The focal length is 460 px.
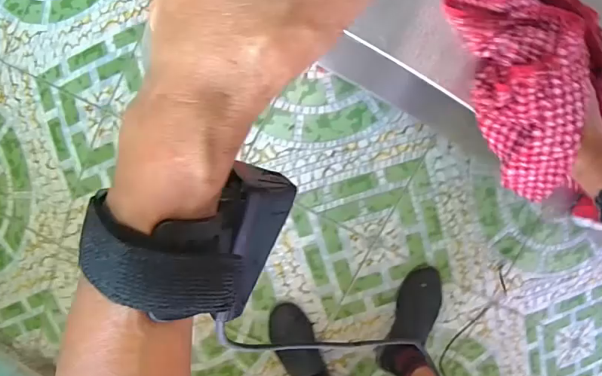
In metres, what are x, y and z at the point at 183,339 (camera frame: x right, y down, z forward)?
(-0.047, 0.056, 0.167)

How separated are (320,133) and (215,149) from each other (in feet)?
2.412

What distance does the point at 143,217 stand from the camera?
0.145m

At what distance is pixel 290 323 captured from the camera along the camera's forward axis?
0.935 meters

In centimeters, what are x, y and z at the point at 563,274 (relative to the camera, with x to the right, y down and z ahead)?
(61.1, 19.2, 94.4)

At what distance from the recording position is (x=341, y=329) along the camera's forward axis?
0.938 meters

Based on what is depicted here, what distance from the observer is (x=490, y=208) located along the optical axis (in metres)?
0.909

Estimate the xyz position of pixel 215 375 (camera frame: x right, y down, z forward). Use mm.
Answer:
(-198, 403, 944)

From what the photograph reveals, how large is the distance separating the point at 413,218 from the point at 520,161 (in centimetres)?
53.2

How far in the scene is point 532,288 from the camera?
0.944 m

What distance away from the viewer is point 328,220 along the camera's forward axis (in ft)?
2.981

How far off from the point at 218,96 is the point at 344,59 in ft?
2.383

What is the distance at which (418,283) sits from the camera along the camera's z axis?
3.046 feet

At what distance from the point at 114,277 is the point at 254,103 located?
7.2 centimetres

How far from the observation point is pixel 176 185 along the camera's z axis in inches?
5.66

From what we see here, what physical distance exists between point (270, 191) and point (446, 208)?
775 mm

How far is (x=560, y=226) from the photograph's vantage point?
927 mm
